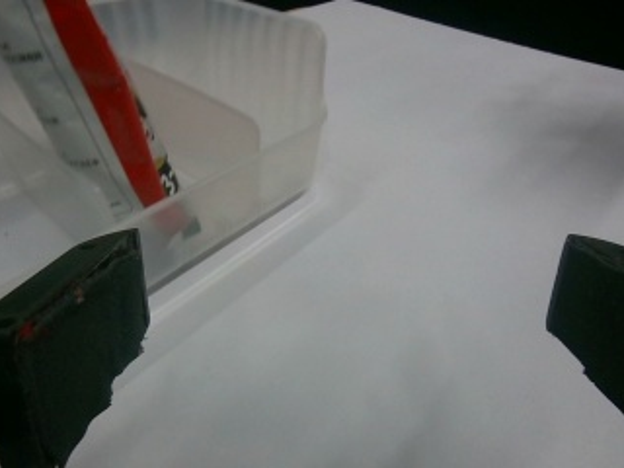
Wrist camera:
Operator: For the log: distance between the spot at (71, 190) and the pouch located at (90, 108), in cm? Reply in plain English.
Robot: The direct distance between the spot at (71, 190) and the pouch located at (90, 108) works out to 5cm.
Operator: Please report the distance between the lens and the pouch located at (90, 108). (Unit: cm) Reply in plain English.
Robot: The z-distance from the camera to the pouch located at (90, 108) is 15cm.
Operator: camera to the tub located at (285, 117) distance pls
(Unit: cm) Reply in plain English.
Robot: The tub located at (285, 117) lies at roughly 27cm from the camera.
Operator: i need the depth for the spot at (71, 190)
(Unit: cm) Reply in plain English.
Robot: From the viewpoint of this photo, the spot at (71, 190) is 18cm away.
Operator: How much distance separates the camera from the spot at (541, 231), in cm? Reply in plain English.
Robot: Measured from the camera, the spot at (541, 231) is 26cm away.
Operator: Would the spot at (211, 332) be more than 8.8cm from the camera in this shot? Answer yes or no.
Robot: Yes.
